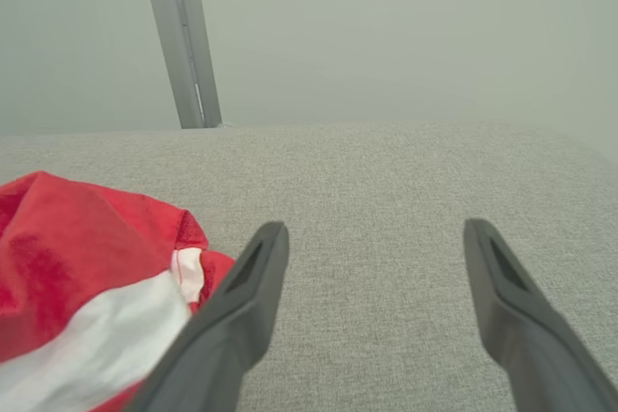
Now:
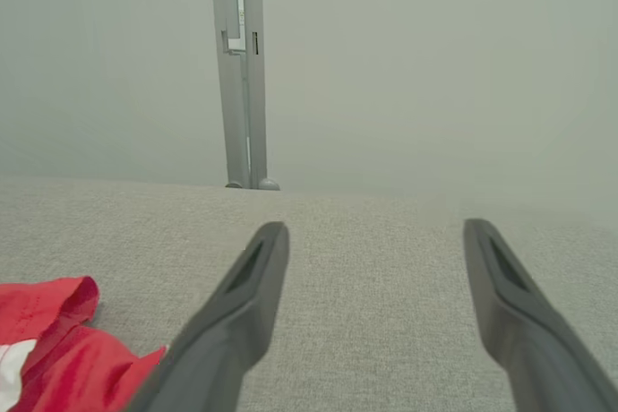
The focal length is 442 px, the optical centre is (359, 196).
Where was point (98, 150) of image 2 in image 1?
[39, 111]
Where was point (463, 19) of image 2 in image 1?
out of view
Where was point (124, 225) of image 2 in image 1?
[65, 171]
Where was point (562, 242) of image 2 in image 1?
[519, 144]
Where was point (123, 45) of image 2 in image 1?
out of view
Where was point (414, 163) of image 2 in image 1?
[372, 92]
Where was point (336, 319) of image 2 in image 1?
[292, 233]
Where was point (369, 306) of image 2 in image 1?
[326, 219]
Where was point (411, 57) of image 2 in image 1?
out of view
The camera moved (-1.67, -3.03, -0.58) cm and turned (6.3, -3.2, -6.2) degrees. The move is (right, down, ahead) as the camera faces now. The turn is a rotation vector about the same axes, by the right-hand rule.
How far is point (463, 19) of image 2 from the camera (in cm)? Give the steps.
Match in image 1: out of view, so can't triangulate
Estimated depth: about 67.5 cm
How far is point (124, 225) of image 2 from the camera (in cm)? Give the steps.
Match in image 1: (65, 171)
Lens distortion: small
With the camera's turn undone = (65, 171) rotated by (-6.3, 3.2, 6.2) degrees = (102, 190)
Parallax in y = 190 - 225 = -35 px
Pixels from centre = 190 - 196 = -6 px
Depth = (focal length * move down - pixels from centre * move ahead) / parallax = (442 * (-3.03) - (-6) * (-0.58)) / (-35) = (-1339.26 - 3.48) / (-35) = -1342.74 / (-35) = 38.4 cm
